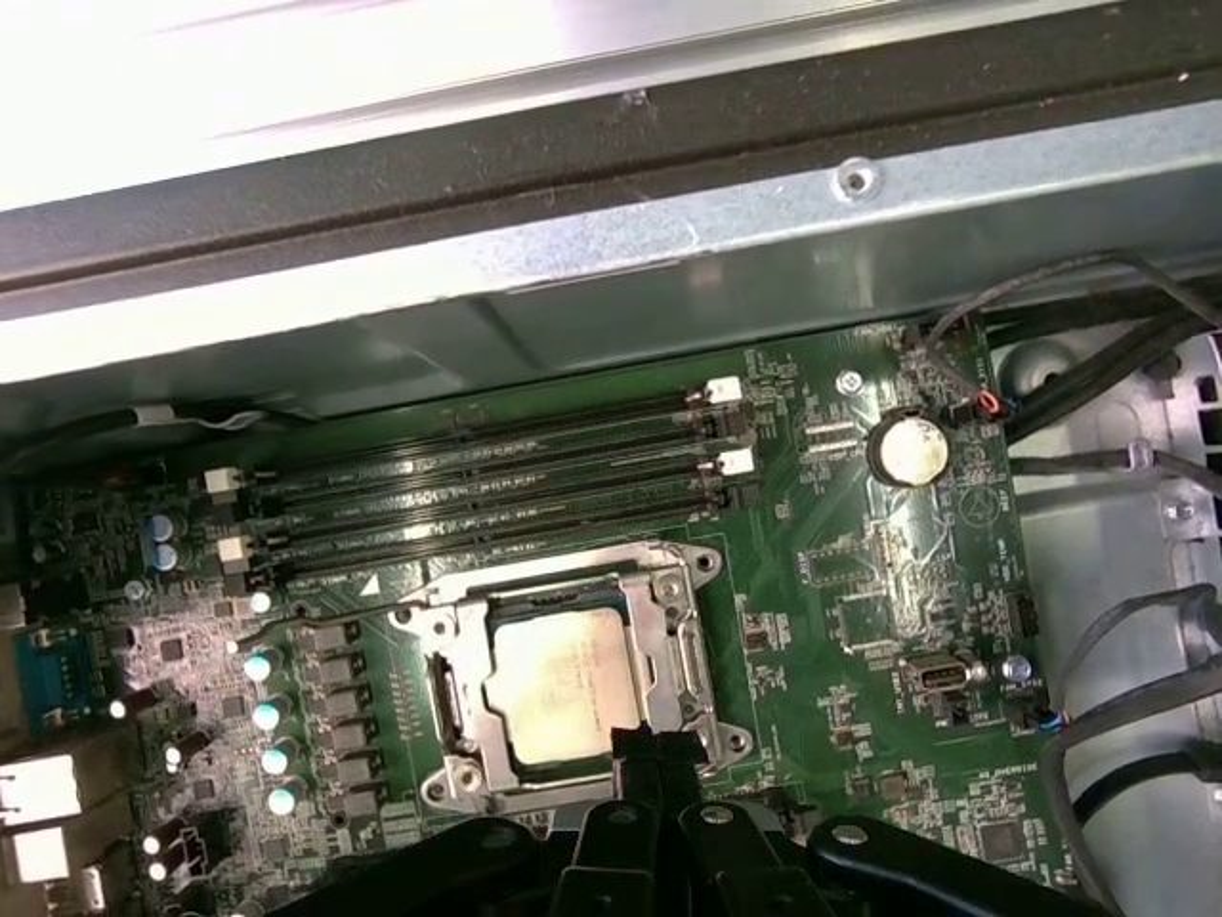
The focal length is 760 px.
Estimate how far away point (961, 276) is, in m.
0.183
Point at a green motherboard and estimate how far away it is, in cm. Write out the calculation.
Location: (863, 621)
Opposite edges: (38, 636), (1030, 602)
Apparent size = sqrt((1030 - 38)^2 + (636 - 602)^2) = 993 px
Actual size ≈ 30.3 cm
Distance from the camera = focal length * actual size / apparent size = 760 * 30.3 / 993 = 23.2 cm
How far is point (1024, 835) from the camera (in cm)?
22.9
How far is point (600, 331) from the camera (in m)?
0.175
